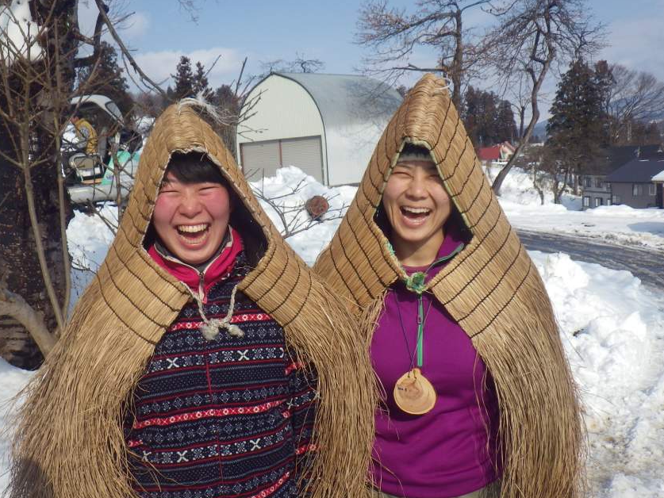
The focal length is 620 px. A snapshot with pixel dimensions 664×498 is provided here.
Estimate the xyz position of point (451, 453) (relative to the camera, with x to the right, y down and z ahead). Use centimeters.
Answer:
(37, 63, 190)

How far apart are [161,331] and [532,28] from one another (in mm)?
16068

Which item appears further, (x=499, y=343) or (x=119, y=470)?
(x=499, y=343)

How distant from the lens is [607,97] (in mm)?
38503

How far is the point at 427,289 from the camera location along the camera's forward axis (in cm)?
191

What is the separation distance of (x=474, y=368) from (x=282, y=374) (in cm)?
60

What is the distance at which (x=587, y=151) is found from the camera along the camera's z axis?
30.2 meters

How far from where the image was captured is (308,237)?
935 cm

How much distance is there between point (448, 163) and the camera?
1866 mm

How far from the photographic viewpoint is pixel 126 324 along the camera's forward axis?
1.57 m

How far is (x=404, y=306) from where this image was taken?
197 cm

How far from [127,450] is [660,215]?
18.0 meters

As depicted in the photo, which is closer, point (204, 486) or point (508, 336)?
point (204, 486)

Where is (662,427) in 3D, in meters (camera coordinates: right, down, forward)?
(2.26, 1.23, 4.31)

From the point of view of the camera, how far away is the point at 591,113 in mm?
31727

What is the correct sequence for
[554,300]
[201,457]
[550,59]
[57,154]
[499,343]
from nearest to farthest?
1. [201,457]
2. [499,343]
3. [57,154]
4. [554,300]
5. [550,59]

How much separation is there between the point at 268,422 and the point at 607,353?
4.50 metres

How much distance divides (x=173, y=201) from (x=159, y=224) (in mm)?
76

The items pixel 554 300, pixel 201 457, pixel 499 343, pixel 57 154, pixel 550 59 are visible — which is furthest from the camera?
pixel 550 59

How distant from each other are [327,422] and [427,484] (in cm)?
39

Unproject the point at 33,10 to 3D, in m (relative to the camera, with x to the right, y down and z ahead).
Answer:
(-1.63, -1.30, 3.34)

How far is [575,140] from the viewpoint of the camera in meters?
30.4

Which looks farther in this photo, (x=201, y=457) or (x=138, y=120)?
(x=138, y=120)
